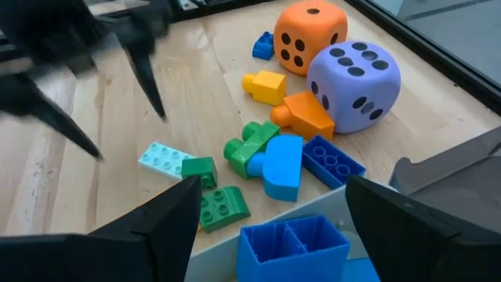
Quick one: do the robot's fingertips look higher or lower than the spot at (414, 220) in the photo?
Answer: higher
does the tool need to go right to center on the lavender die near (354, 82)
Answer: yes
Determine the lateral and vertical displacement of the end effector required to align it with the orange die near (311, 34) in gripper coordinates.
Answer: right by 6.6 cm, up by 7.1 cm
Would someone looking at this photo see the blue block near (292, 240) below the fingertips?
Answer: yes
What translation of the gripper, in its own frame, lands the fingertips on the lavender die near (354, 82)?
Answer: right by 9.2 cm, up by 2.3 cm, forward by 16.3 cm
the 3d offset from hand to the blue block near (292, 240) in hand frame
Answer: right by 1.5 cm, down by 5.7 cm, forward by 3.1 cm
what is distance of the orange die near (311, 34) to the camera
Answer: 32.6 cm
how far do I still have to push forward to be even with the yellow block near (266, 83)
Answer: 24.5 cm
